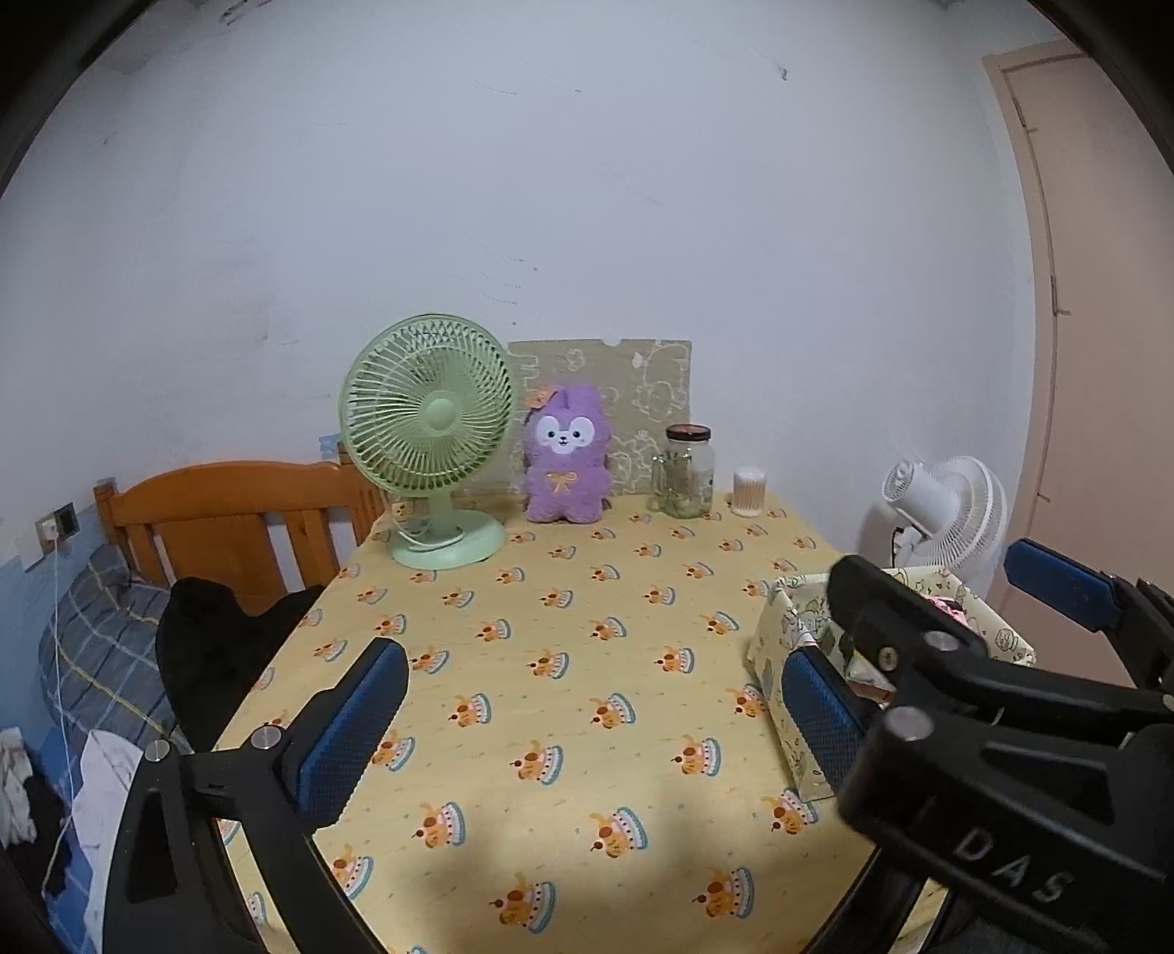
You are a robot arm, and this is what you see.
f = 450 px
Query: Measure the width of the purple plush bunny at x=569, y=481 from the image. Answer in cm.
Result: about 12 centimetres
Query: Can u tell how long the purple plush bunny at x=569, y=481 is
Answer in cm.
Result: about 22 centimetres
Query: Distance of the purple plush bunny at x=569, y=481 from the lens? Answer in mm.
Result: about 689 millimetres
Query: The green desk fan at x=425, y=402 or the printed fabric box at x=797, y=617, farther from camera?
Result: the green desk fan
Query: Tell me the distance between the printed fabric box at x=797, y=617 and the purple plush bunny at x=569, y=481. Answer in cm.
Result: about 45 centimetres
